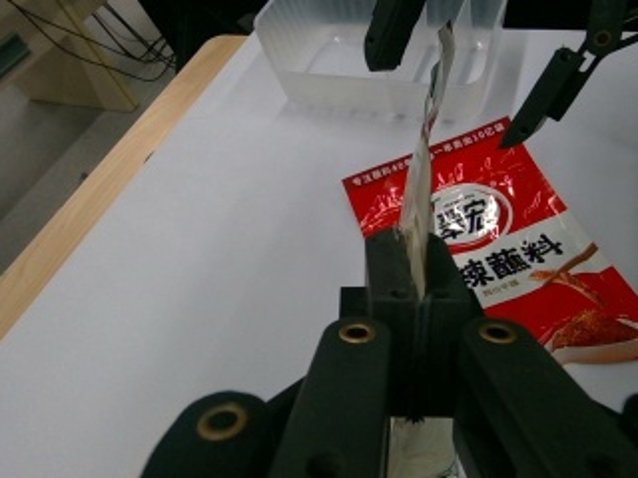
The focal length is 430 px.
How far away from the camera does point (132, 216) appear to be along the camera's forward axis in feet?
1.460

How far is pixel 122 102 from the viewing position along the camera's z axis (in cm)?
165.1

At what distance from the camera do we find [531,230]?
32.1 centimetres

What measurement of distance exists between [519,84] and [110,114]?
1.651 meters

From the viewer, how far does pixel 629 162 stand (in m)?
0.338

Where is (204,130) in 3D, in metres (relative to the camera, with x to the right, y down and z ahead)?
(-0.127, -0.122, 0.496)

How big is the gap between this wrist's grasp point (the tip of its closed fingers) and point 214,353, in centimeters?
25.9

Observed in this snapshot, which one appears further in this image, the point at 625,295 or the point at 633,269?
the point at 633,269

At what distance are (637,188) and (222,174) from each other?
1.227 ft

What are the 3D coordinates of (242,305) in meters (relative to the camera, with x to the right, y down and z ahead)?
(-0.061, 0.054, 0.355)

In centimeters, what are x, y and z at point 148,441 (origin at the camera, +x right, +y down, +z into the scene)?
(-11.8, 14.2, 31.1)

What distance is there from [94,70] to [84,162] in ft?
1.044

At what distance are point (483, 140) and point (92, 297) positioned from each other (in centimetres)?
37.0

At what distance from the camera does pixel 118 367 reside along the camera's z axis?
35.1 cm

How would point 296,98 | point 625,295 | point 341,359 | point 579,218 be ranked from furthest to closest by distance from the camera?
point 296,98
point 579,218
point 625,295
point 341,359

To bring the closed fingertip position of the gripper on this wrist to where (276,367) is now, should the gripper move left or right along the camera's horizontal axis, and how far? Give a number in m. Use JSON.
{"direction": "left", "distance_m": 0.051}

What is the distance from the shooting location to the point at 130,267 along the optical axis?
0.407 m

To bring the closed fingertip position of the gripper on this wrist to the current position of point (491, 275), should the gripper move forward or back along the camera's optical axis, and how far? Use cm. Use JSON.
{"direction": "forward", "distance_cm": 19.5}

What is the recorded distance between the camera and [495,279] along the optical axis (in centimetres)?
30.1

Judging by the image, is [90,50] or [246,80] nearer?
[246,80]

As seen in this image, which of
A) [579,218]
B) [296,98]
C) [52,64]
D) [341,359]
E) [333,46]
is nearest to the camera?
[341,359]

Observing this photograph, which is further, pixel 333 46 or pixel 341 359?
pixel 333 46

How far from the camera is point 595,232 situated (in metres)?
0.311

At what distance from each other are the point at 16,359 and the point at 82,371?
0.068 metres

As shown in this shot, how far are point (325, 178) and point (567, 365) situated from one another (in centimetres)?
25.3

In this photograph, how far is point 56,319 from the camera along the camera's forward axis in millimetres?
393

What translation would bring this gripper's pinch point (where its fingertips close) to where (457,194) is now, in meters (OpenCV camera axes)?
(0.096, -0.044, 0.241)
